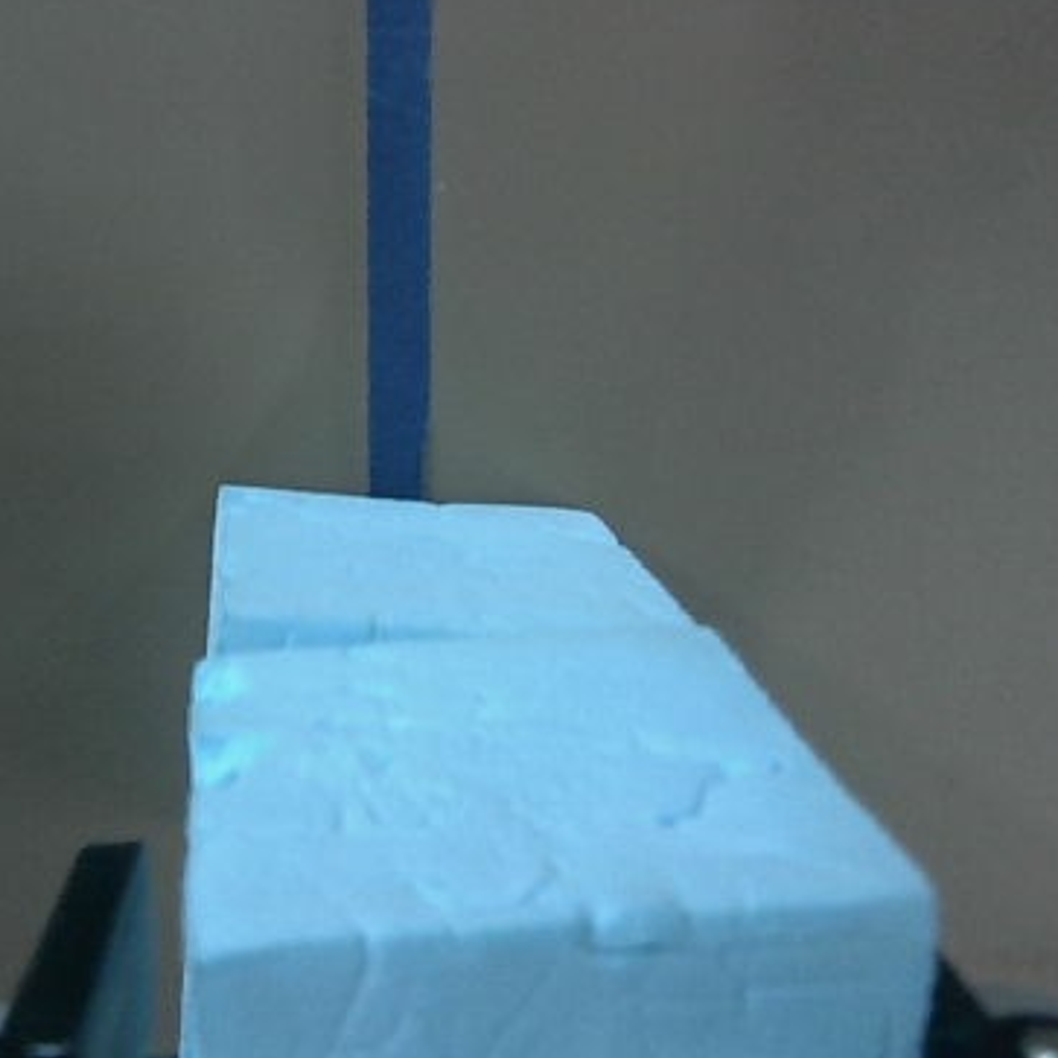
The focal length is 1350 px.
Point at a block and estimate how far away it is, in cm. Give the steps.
Location: (310, 566)
Endpoints: (214, 569), (642, 569)
Size in pixels = 642 - 214 = 428 px
Physical size ~ 6.3 cm
Distance from the camera = focal length * physical size / size in pixels = 1350 * 6.3 / 428 = 19.9 cm
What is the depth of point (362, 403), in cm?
21.9
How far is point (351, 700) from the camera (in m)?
0.15
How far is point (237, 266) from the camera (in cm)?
21.4
